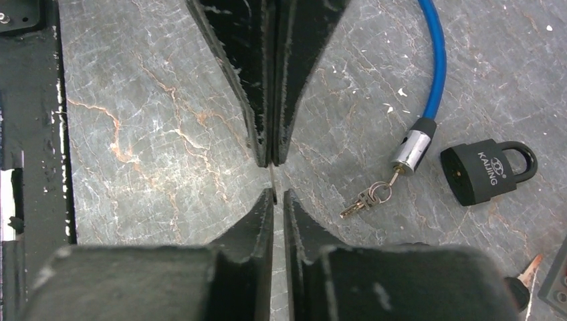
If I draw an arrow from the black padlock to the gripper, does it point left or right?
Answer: left
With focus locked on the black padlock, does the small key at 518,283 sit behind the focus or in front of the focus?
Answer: in front of the focus
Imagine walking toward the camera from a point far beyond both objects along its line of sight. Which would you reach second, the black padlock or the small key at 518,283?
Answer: the small key
